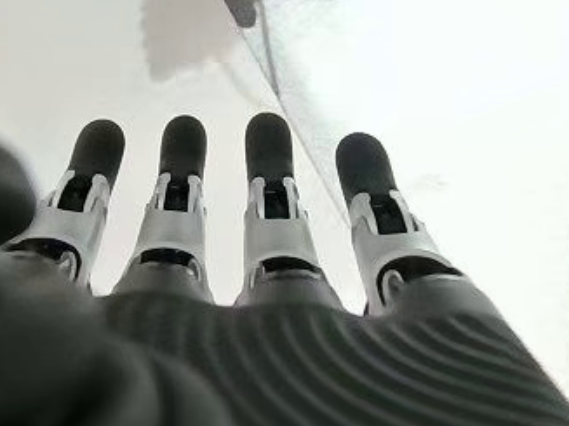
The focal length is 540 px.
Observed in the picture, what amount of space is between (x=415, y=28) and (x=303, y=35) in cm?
11.9

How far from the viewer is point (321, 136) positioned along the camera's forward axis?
682 mm

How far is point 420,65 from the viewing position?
0.625 meters

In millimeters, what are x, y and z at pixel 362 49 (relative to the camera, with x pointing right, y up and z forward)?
(90, 188, 626)

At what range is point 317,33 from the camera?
62.4cm

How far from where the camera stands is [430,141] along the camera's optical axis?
664mm

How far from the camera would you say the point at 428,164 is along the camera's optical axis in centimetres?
67.8

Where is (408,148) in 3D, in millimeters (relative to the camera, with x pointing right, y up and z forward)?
(142, 79, 672)

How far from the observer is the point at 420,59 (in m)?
0.622

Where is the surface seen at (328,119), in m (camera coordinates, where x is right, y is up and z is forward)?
(0.053, 0.115, 0.670)

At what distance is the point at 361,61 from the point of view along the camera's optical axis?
63.2 cm

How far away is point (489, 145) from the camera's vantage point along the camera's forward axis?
656 millimetres

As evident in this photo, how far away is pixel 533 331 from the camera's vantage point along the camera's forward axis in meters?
0.754
